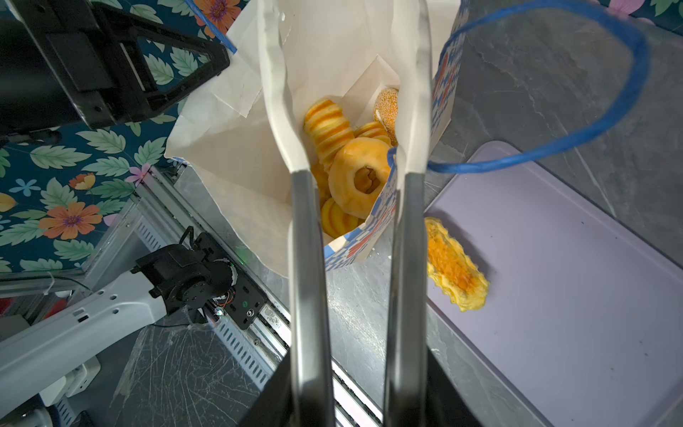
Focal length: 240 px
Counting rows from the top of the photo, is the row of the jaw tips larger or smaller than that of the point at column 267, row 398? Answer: smaller
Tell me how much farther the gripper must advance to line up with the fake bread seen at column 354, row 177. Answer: 9.9 inches
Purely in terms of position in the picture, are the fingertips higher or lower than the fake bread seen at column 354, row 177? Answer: lower
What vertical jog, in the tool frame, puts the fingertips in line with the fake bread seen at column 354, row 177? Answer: 1.1 inches down
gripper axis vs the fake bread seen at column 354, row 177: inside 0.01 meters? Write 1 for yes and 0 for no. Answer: 0
